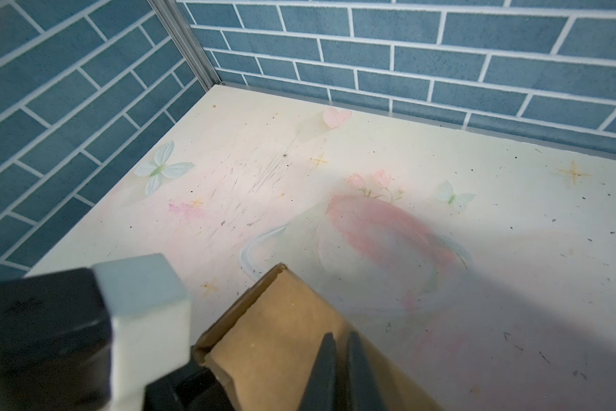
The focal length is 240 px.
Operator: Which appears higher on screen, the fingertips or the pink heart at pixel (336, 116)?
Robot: The pink heart at pixel (336, 116).
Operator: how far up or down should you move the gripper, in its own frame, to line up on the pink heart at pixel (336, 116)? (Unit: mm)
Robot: Up: 33mm.
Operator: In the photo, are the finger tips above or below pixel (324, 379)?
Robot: Above.
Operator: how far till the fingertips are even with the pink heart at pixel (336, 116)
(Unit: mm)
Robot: 380mm.
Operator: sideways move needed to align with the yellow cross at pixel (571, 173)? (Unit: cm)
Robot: Right: 29cm.
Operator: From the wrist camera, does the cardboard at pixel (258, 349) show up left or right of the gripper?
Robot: Left.
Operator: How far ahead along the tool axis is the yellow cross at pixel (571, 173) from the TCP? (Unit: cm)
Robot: 22cm.
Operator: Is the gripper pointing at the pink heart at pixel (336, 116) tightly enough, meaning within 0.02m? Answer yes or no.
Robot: No.
